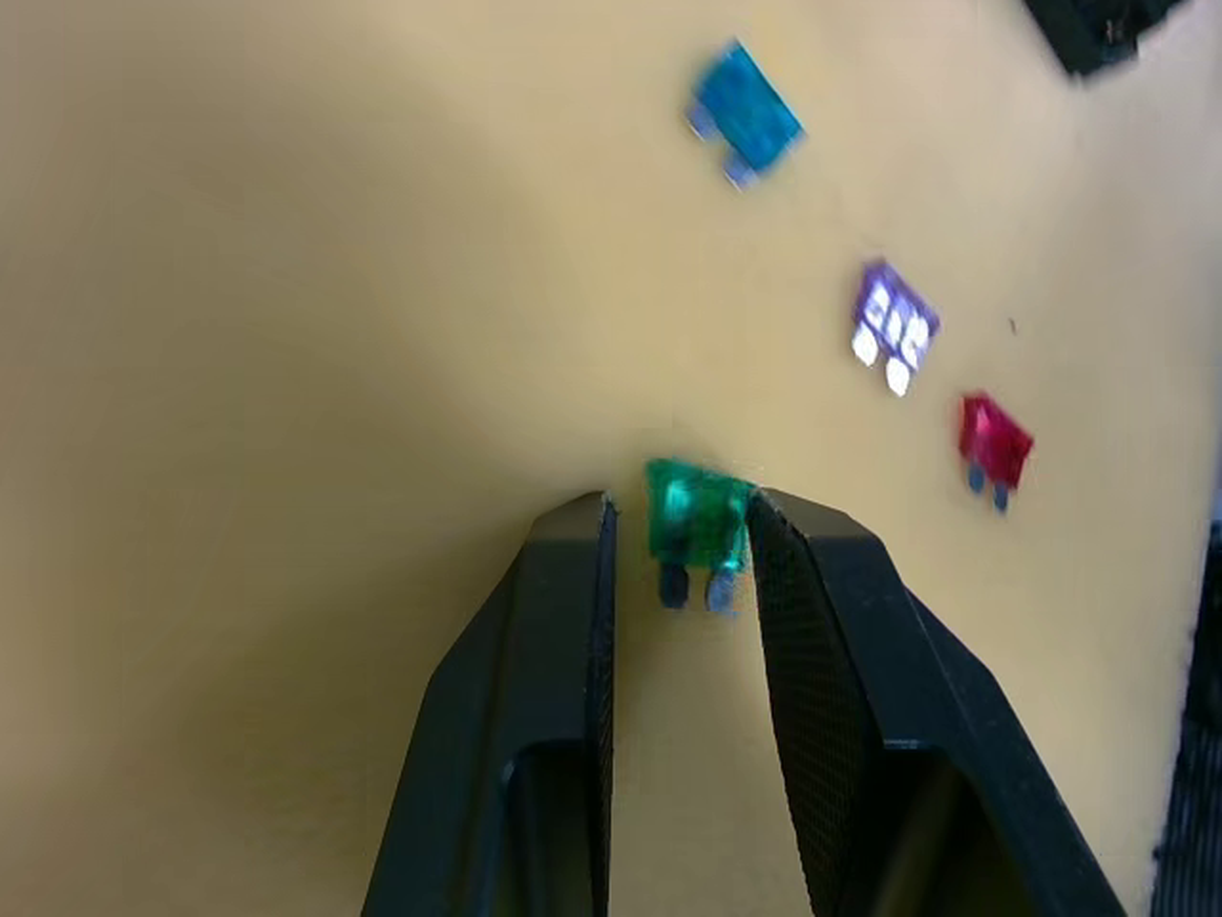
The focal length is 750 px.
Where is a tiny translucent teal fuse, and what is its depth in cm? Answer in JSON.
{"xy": [736, 106], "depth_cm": 11.8}
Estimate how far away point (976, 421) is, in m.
0.144
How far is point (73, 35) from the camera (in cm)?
7.4
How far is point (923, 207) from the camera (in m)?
0.156
